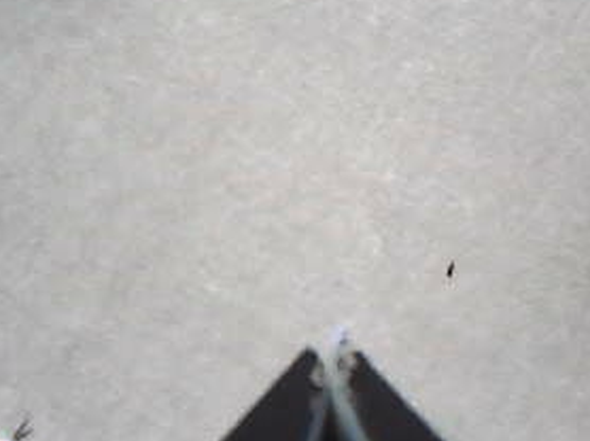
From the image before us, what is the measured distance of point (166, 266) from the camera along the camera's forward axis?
14.03 inches

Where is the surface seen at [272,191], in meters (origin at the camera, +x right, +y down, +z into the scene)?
(-0.008, -0.011, 0.361)

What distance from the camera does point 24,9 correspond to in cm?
37.3

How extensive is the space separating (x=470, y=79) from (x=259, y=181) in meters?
0.091

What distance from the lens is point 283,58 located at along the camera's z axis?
0.370 metres

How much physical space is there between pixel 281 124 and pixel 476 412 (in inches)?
5.11

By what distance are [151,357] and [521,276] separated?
139 mm

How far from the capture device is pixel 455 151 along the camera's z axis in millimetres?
364

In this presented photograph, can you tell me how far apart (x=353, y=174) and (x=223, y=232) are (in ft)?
0.175

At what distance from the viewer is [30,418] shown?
347 mm

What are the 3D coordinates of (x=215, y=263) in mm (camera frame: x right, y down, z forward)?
(-29, 16, 357)

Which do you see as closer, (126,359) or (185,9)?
(126,359)

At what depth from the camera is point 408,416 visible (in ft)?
0.344

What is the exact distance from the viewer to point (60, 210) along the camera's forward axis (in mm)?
360

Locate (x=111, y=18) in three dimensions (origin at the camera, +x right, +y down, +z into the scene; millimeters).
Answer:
(-71, -79, 372)

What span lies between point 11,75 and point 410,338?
0.181m

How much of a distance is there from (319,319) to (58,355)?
0.310ft

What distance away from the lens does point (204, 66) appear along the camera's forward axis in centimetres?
36.9

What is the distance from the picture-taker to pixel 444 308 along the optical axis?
354 millimetres
